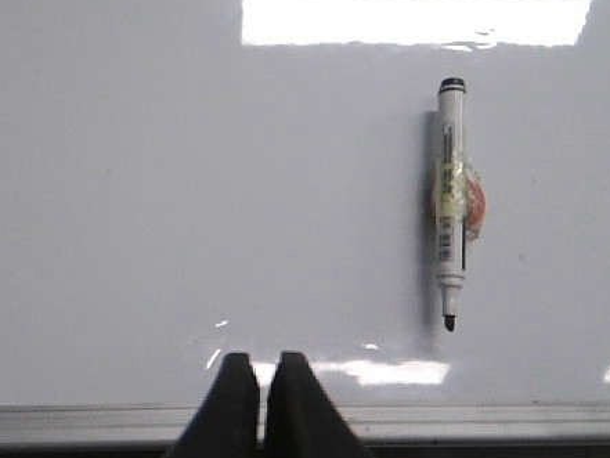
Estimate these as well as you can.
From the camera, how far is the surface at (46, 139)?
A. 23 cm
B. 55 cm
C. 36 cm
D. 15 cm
C

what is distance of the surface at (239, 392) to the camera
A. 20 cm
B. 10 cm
B

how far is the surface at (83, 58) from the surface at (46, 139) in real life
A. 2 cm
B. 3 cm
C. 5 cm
C

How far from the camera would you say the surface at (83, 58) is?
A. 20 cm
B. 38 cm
B

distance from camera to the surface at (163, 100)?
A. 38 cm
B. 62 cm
A

